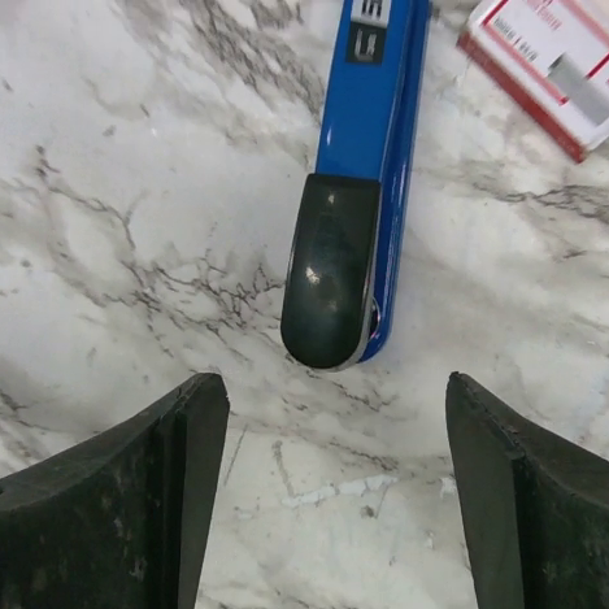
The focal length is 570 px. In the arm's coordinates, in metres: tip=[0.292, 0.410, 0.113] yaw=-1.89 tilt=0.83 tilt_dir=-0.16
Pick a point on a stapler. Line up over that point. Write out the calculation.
Stapler: at (344, 256)
Going straight down, the gripper lands at: (360, 363)
Gap right in the image: about -0.003 m
Gap up in the image: about 0.036 m
Image right, in the arm's axes = (cos(yaw), sin(yaw)) = (cos(-1.89), sin(-1.89)) = (-0.314, -0.949)
Image up, in the arm's axes = (-sin(yaw), cos(yaw)) = (0.949, -0.314)
Move = gap right * image right + gap up * image up = -0.003 * (-0.314, -0.949) + 0.036 * (0.949, -0.314) = (0.035, -0.008) m
Target = tip + move = (0.292, 0.410) + (0.035, -0.008) = (0.327, 0.402) m
Distance to move = sqrt(0.035^2 + (-0.008)^2) = 0.036 m
Lined up to begin with (within 0.02 m)? 0.036 >= 0.02, so no
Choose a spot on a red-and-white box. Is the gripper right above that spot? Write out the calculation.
Red-and-white box: at (547, 46)
Going straight down, the gripper lands at: (360, 363)
Gap right in the image: about 0.065 m
Gap up in the image: about 0.113 m
Image right, in the arm's axes = (cos(yaw), sin(yaw)) = (cos(-1.89), sin(-1.89)) = (-0.314, -0.949)
Image up, in the arm's axes = (-sin(yaw), cos(yaw)) = (0.949, -0.314)
Move = gap right * image right + gap up * image up = 0.065 * (-0.314, -0.949) + 0.113 * (0.949, -0.314) = (0.087, -0.097) m
Target = tip + move = (0.292, 0.410) + (0.087, -0.097) = (0.379, 0.313) m
Distance to move = sqrt(0.087^2 + (-0.097)^2) = 0.130 m
Lined up (within 0.02 m)? 0.130 >= 0.02, so no
